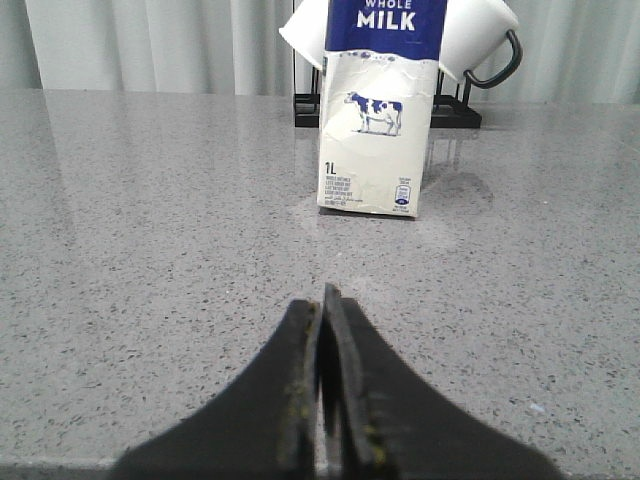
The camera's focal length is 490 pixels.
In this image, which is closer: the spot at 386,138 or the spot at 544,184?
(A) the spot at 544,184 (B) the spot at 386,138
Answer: (B) the spot at 386,138
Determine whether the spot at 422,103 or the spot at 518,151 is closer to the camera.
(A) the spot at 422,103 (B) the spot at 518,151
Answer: (A) the spot at 422,103
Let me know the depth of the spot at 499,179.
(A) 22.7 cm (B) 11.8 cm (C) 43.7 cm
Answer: (C) 43.7 cm
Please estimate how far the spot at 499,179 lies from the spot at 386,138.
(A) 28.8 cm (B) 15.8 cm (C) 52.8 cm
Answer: (B) 15.8 cm
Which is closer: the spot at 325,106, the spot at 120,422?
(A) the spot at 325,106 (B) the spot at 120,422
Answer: (B) the spot at 120,422
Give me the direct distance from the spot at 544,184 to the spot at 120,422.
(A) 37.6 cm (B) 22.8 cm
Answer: (A) 37.6 cm
